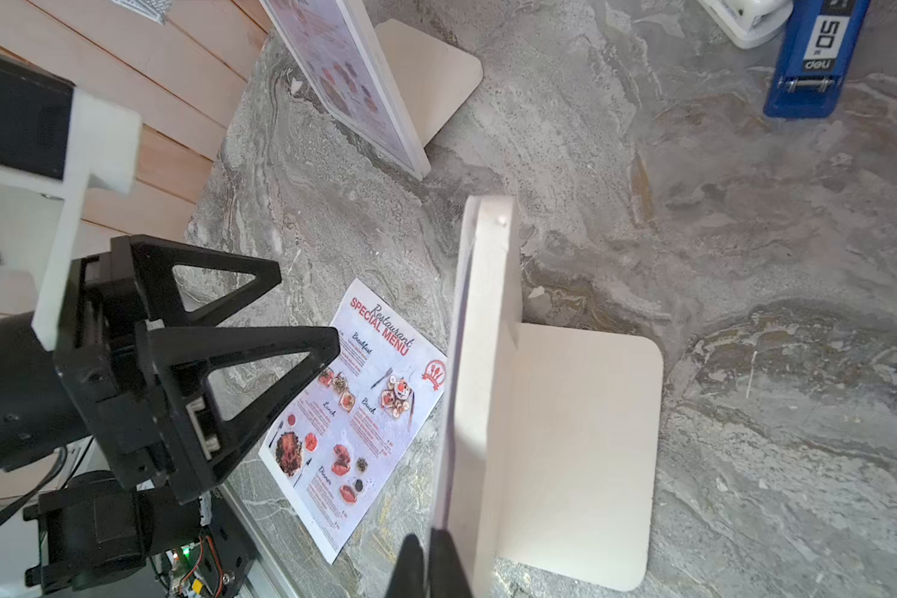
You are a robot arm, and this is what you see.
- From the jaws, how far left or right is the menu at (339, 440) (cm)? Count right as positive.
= -8.9
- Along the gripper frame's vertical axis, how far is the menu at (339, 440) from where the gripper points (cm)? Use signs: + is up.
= -17.4
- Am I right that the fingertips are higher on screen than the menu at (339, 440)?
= no
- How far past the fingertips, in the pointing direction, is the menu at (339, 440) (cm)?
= 23.5
